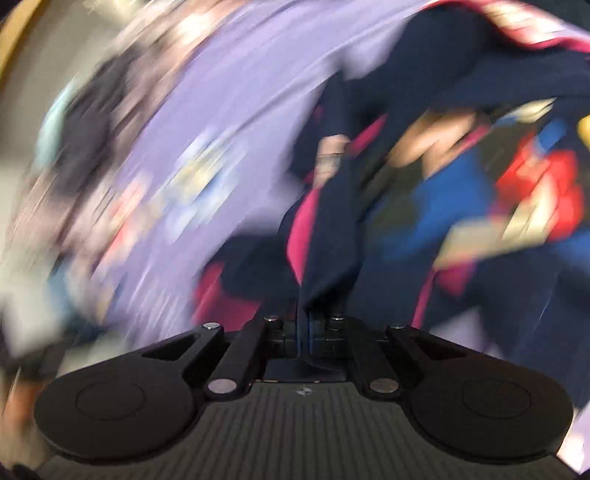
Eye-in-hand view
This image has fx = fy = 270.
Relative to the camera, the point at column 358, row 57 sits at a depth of 24 centimetres.
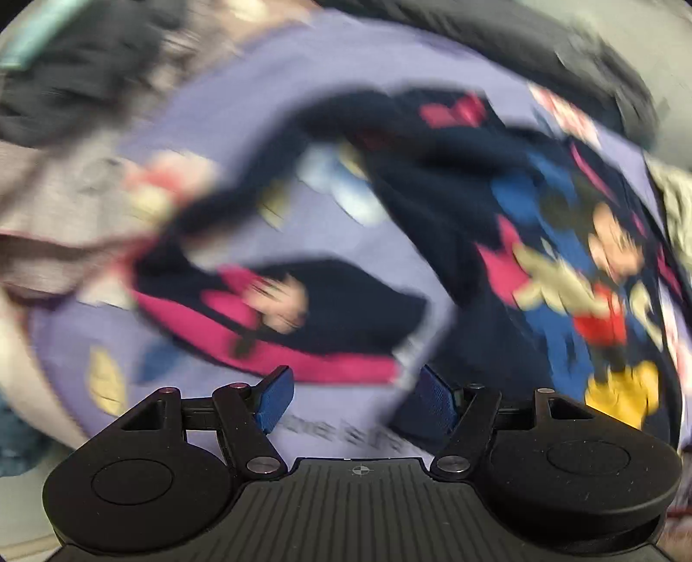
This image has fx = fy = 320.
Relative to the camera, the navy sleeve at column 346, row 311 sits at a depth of 21 centimetres.
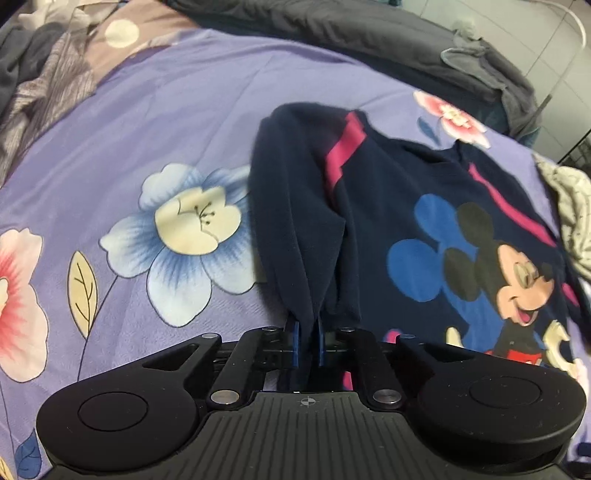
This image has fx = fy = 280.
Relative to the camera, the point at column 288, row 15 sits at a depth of 61 centimetres.
